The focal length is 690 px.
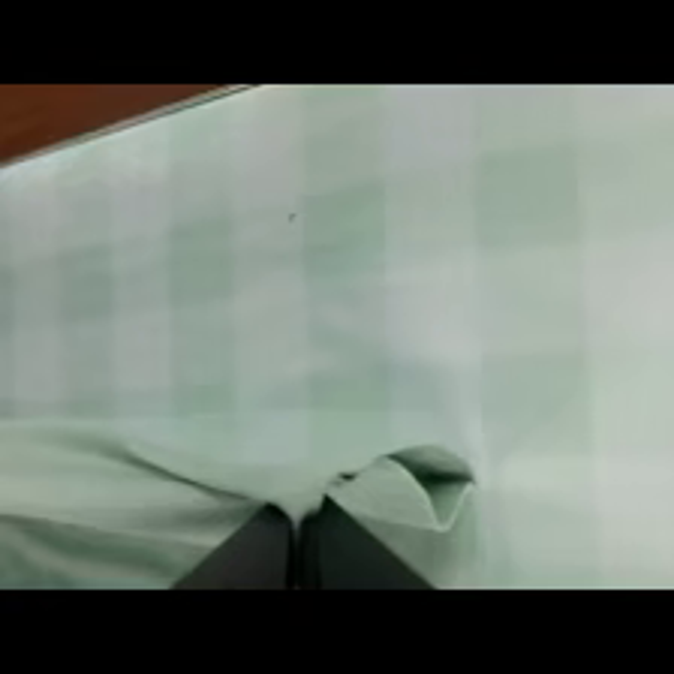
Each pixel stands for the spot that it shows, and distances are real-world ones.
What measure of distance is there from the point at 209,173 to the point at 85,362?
0.416 ft

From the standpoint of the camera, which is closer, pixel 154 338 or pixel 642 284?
pixel 642 284

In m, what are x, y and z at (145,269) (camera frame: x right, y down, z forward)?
(-0.078, -0.056, 0.368)

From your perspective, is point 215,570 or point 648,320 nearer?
point 215,570

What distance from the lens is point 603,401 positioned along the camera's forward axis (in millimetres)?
261

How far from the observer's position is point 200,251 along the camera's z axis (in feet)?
1.156

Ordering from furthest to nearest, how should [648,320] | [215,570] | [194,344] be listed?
1. [194,344]
2. [648,320]
3. [215,570]

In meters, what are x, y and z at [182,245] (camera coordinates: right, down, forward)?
(-0.057, -0.067, 0.357)

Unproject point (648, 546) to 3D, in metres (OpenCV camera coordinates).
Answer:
(0.127, 0.061, 0.248)

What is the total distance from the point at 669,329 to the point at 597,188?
60 millimetres

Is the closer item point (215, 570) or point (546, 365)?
point (215, 570)

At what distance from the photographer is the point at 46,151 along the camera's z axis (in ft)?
1.334

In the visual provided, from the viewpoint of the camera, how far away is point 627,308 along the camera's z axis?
10.18 inches

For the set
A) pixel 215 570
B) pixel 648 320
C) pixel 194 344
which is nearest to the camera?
pixel 215 570

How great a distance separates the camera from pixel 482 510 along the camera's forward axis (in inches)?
11.13

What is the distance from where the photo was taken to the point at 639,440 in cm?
25.4

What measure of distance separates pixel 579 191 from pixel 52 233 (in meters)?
0.283

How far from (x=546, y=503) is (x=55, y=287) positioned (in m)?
0.287

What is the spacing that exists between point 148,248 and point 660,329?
0.805 ft

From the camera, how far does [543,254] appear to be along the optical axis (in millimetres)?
275

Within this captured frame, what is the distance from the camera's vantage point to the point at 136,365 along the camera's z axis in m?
0.373

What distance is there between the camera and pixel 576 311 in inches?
10.55

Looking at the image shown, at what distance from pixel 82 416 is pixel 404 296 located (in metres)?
0.197
